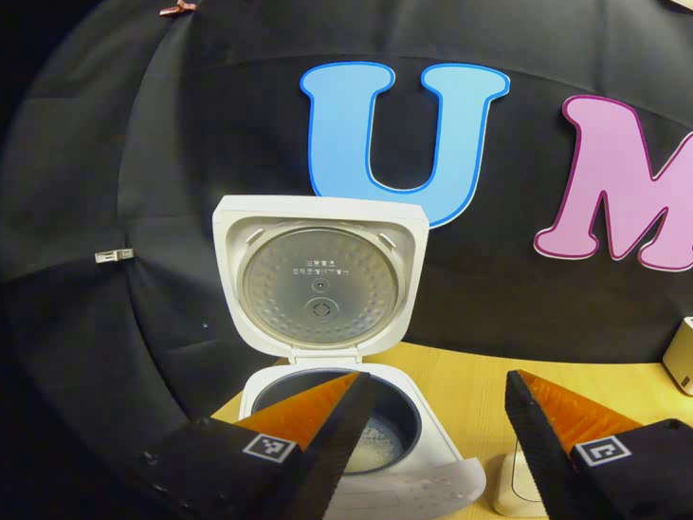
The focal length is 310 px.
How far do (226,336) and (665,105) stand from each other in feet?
3.688

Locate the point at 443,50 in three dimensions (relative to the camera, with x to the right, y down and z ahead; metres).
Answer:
(0.114, -0.353, 0.334)

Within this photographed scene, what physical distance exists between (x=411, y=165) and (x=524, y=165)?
6.80 inches

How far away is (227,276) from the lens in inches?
12.99

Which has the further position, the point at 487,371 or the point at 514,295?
the point at 487,371

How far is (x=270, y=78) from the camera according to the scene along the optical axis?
1.511 feet

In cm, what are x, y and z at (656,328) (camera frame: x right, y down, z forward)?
(61.3, 18.8, 36.3)

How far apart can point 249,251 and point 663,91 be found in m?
0.636

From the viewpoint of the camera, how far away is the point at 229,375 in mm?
808

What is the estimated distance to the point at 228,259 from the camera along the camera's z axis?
1.059 ft

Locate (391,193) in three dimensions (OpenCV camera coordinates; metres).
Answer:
(0.068, -0.120, 0.466)

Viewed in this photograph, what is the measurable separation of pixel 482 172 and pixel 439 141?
8.3 centimetres

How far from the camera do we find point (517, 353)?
55.5 centimetres

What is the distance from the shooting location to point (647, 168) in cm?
26.0

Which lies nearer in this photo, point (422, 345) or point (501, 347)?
point (501, 347)

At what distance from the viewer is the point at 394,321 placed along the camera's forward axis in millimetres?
405

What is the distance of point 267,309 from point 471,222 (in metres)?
0.335

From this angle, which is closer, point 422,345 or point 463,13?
point 463,13

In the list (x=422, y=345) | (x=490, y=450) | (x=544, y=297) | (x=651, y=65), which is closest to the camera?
(x=651, y=65)

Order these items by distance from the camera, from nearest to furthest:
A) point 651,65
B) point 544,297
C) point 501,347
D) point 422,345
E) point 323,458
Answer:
point 323,458 < point 651,65 < point 544,297 < point 501,347 < point 422,345

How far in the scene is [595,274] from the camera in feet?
1.289

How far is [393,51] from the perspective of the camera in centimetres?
36.4

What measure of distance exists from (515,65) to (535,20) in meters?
0.109
